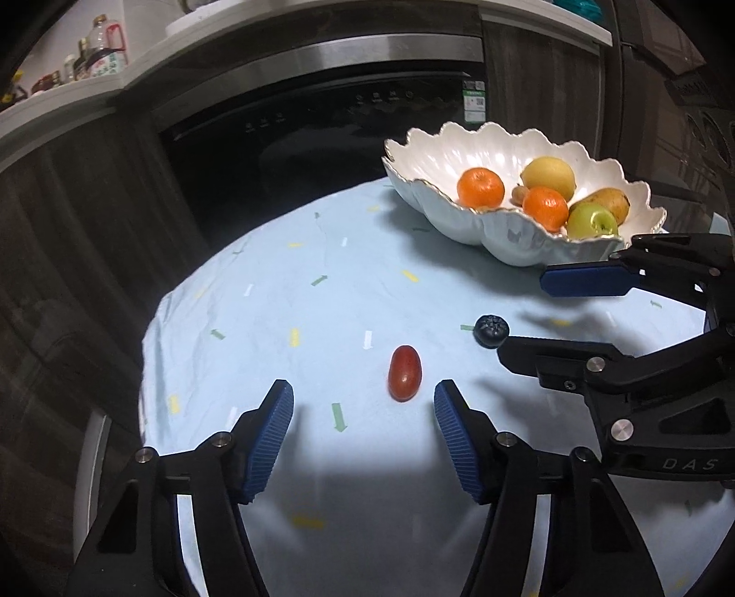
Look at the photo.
So how far away from us is the spot at pixel <180, 141> in this picture, in meters? Answer in JSON.
Answer: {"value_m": 0.352}
So how far away from us is the spot at pixel <343, 531> in this picture, in meters? Answer in JSON.
Answer: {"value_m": 0.099}
So how far away from us is the spot at pixel <240, 175> in this picture, in meters? Answer in JSON.
Answer: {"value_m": 0.429}
So how far away from us is the spot at pixel <323, 106> in this picture, in meters? Answer in JSON.
Answer: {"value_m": 0.363}
So how far away from us is the spot at pixel <451, 477> in this picture, in meters? Answer in JSON.
Answer: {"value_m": 0.111}
